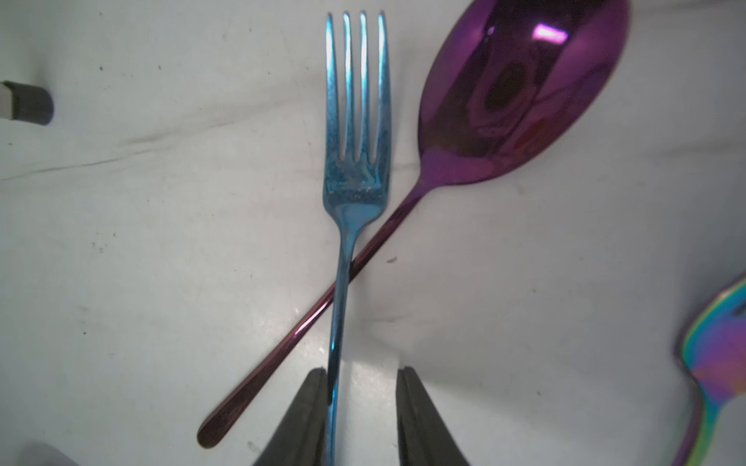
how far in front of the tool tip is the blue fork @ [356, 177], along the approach 23mm
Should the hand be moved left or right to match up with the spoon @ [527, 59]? right
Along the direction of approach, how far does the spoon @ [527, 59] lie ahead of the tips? 12mm
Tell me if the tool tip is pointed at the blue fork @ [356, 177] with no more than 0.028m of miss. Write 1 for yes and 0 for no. 0
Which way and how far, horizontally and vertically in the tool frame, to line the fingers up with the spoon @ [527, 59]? right 39mm; up 95mm
